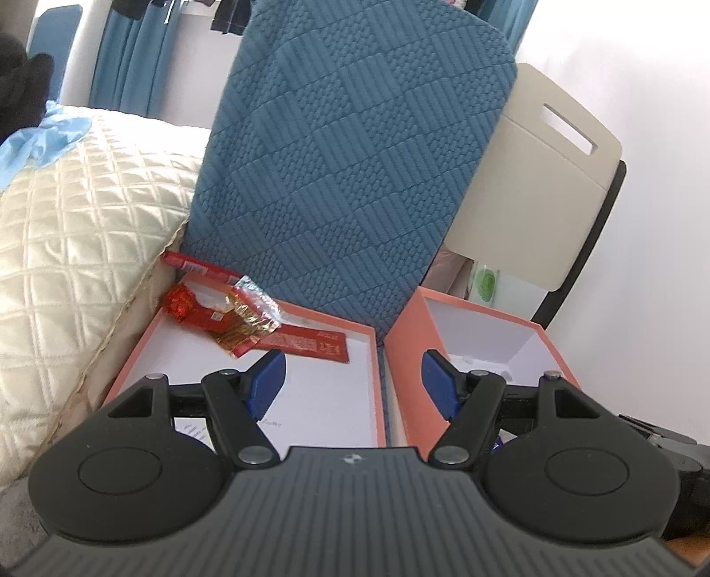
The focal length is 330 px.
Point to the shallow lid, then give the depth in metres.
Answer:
[310,399], 0.420 metres

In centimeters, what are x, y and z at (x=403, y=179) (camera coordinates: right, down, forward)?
(6.2, -13.8, 42.6)

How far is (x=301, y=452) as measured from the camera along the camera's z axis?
61mm

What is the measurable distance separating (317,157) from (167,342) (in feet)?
1.03

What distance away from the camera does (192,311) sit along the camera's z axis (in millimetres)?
430

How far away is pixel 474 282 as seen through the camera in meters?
1.08

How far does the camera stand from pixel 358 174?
424 mm

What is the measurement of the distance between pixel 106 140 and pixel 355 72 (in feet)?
1.56

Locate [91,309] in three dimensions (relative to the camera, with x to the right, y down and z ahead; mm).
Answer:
(-254, 26, 241)

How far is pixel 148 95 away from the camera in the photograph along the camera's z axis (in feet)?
5.00

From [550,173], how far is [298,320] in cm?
48.7

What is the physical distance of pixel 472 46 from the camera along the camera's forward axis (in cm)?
33.2

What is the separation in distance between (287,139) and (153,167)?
231 millimetres

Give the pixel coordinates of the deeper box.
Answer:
(496,341)

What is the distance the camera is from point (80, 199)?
30.2 centimetres

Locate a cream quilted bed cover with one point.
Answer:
(75, 231)

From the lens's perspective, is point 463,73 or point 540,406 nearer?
point 540,406

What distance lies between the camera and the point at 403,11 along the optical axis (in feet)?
1.02

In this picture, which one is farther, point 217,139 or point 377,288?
point 377,288

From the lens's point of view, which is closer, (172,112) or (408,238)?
(408,238)
